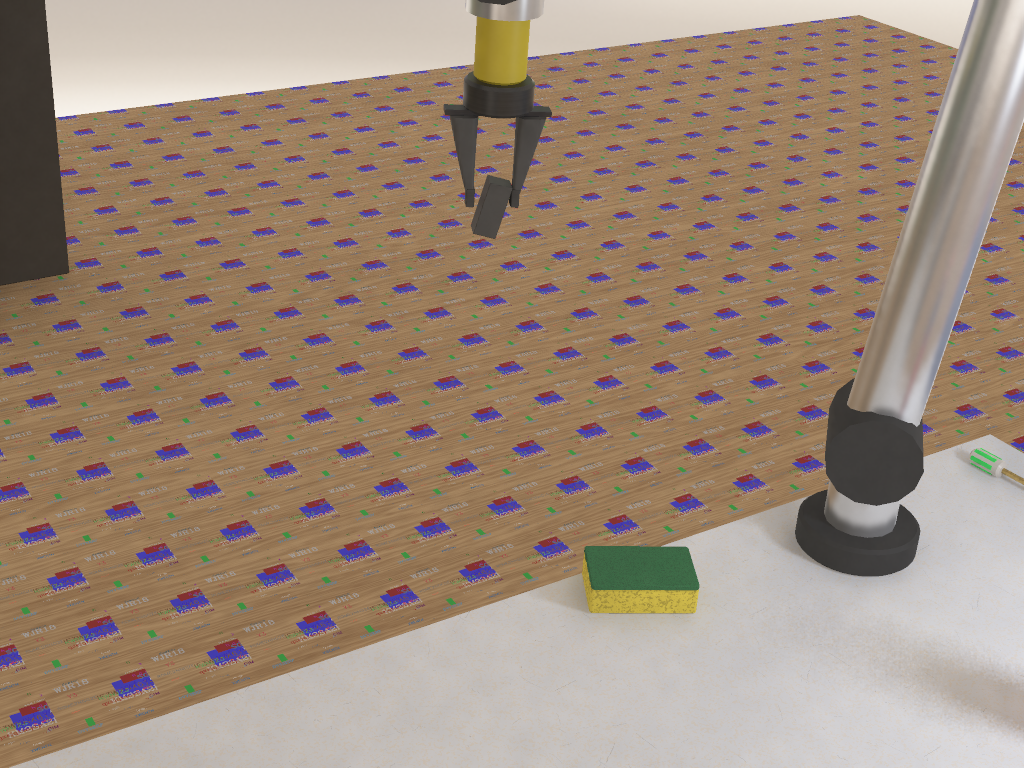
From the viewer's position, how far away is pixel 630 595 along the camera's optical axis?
1.558 meters

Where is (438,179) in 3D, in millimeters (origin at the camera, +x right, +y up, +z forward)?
(-249, 692, 5125)

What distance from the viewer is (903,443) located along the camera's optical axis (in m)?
1.579

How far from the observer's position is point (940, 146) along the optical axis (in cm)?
146.4

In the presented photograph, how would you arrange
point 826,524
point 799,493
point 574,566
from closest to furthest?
1. point 826,524
2. point 574,566
3. point 799,493

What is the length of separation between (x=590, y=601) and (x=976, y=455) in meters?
0.596

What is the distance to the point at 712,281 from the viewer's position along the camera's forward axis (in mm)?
4493

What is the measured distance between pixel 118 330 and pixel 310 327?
50.3cm

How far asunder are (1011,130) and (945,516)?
1.703ft

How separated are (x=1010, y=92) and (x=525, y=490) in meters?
2.100

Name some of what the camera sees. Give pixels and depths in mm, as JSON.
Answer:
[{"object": "box", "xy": [491, 206], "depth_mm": 1611}]

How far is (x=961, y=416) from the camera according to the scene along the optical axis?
12.563 ft

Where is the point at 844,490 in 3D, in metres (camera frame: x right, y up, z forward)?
(0.356, -0.114, 1.620)

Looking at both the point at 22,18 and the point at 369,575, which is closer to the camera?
the point at 369,575

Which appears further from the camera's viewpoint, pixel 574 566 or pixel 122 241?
pixel 122 241

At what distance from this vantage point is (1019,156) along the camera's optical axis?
5.679 meters

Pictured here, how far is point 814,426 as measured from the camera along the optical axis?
12.273ft

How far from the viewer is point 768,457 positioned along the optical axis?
11.791ft
